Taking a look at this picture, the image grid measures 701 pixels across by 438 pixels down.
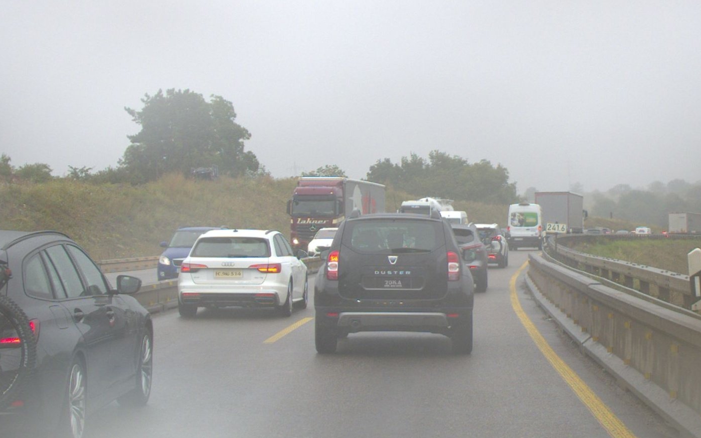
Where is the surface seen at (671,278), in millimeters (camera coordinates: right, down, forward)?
(2537, 467, 13546)

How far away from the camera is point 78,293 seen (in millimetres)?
9581

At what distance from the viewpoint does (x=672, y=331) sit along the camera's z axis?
13.5m

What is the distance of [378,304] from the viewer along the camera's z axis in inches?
738

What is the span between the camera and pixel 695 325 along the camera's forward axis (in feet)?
44.3

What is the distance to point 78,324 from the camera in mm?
9587

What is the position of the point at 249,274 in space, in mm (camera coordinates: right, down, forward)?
(-1555, 847, 26498)

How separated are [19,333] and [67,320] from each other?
27cm

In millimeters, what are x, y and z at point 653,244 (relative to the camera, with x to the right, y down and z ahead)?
(2399, 199, 13542)

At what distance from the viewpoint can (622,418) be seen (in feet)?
44.2

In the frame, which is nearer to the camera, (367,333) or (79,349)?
(79,349)

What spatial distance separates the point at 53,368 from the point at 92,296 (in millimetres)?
542

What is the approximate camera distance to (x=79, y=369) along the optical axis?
9.34 meters

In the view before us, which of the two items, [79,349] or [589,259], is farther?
[589,259]

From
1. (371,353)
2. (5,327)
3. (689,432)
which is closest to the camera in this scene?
(5,327)

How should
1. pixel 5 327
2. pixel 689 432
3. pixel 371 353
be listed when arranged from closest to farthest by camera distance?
pixel 5 327 < pixel 689 432 < pixel 371 353

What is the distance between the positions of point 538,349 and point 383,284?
514 centimetres

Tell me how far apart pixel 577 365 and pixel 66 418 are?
17.8 ft

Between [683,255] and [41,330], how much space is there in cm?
599

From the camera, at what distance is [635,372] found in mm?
13535

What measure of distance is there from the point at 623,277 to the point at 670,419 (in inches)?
46.0

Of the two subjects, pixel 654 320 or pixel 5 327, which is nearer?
pixel 5 327

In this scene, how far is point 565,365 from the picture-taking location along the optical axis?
13611 mm
